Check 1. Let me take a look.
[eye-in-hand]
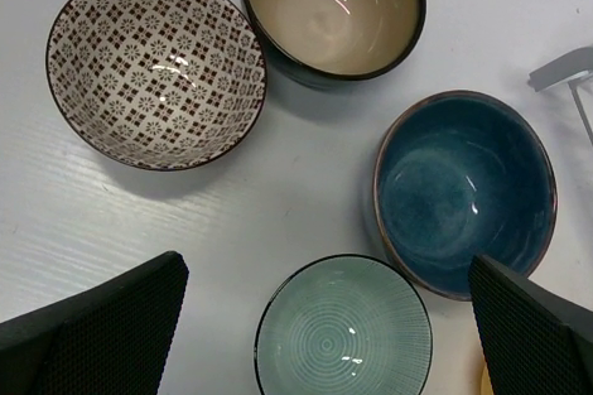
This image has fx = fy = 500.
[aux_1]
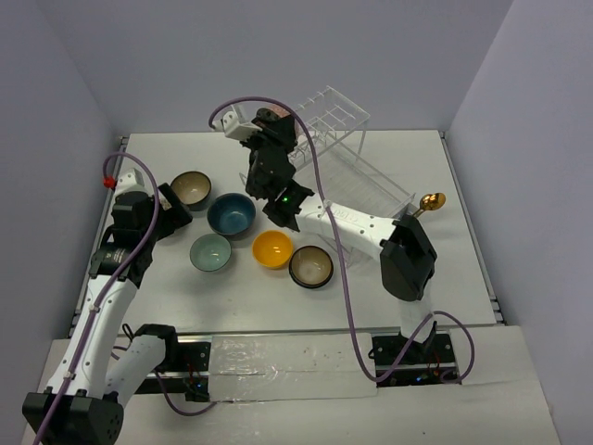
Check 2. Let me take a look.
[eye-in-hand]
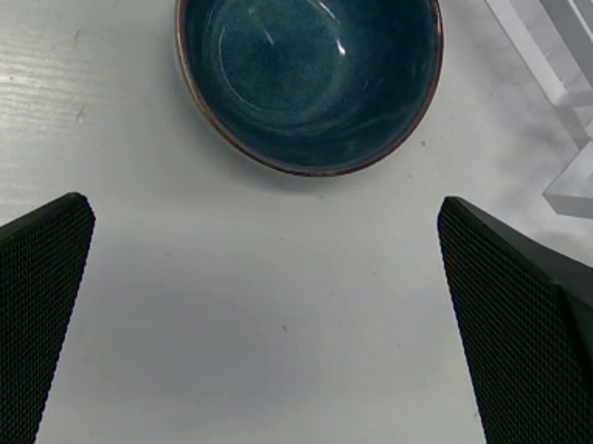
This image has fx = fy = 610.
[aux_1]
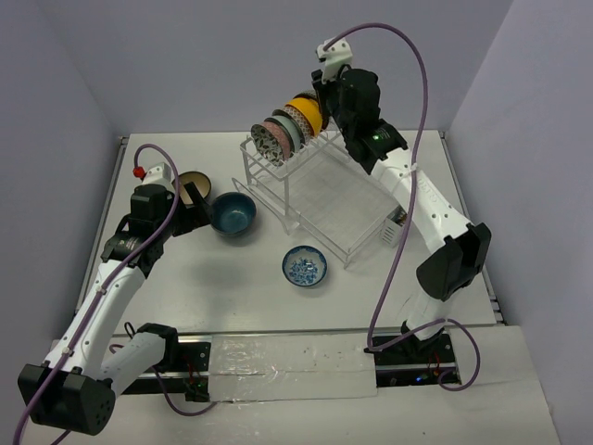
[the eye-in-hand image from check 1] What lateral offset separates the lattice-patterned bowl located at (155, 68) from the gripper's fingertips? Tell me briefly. Estimate: 119 mm left.
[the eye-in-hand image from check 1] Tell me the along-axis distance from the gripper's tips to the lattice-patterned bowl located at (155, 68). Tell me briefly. About 188 mm, forward only.
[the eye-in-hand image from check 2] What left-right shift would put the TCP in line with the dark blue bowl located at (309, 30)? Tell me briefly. About 17 mm right, I think.
